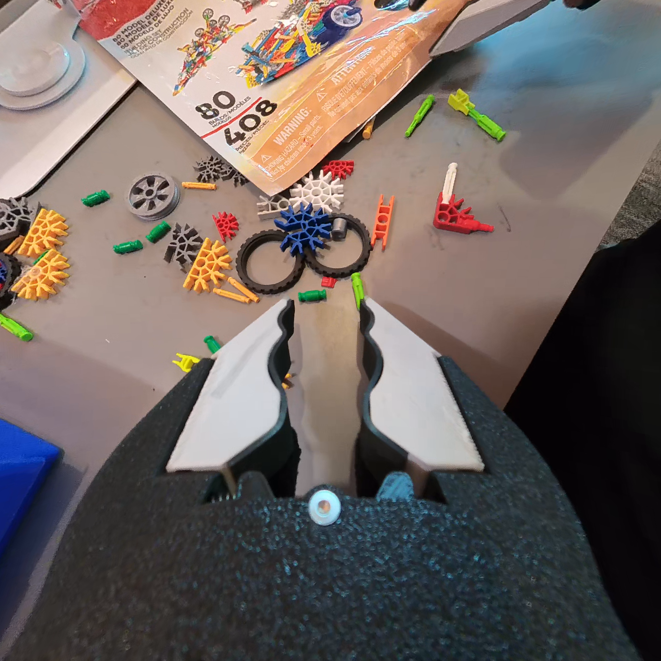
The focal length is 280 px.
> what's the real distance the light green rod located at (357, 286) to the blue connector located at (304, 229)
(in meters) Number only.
0.050
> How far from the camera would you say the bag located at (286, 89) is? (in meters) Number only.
0.213
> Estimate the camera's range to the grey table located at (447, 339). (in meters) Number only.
0.164
